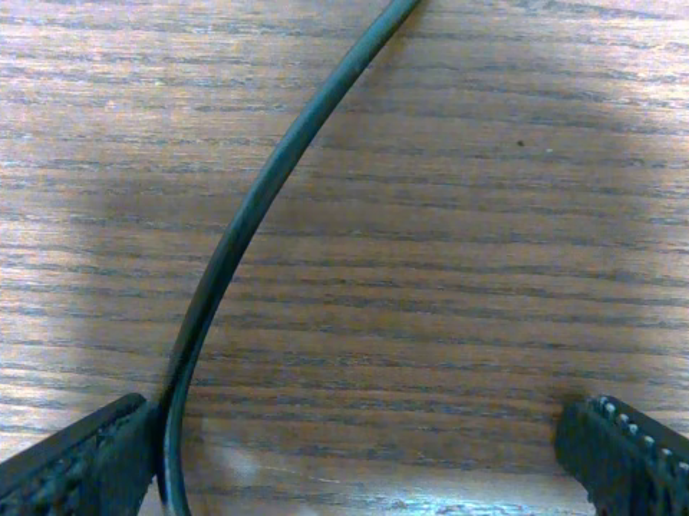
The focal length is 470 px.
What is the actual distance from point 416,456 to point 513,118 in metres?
0.074

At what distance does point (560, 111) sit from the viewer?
0.096 meters

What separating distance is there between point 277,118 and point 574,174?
0.064m

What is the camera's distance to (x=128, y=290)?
10.2 centimetres

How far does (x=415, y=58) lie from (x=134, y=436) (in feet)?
0.316

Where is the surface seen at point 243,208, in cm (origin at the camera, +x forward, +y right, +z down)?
(9.9, -2.1, -1.0)

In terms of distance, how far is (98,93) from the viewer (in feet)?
0.337

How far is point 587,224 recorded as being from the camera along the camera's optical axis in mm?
95

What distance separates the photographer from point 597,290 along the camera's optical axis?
0.311 feet

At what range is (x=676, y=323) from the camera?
0.094 meters

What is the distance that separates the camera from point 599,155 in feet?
0.312

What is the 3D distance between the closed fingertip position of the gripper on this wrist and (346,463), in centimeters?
1.1

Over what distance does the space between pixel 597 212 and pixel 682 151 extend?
2.2 centimetres

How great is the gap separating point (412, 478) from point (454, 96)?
3.19 inches

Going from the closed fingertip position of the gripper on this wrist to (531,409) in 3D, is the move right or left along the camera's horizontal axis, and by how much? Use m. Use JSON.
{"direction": "right", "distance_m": 0.035}

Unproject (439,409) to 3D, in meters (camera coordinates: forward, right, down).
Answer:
(0.097, 0.020, 0.032)

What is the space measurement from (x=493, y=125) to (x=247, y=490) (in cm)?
9.3

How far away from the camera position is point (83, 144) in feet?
0.337

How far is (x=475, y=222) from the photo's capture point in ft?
0.318

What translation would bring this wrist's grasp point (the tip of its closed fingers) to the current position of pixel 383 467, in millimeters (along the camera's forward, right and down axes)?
(3, 4, 11)

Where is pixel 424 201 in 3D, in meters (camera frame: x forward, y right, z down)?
(0.098, 0.017, -0.012)
